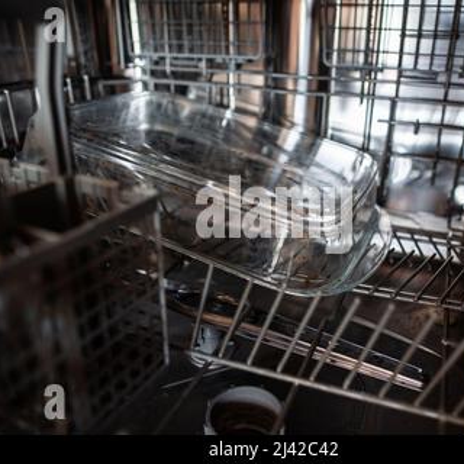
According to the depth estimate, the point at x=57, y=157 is 37.4 cm from the camera.
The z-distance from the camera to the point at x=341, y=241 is 56.1 cm.
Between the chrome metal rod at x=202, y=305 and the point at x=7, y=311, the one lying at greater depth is the chrome metal rod at x=202, y=305.
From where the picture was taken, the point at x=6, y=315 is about 30.6 cm away.
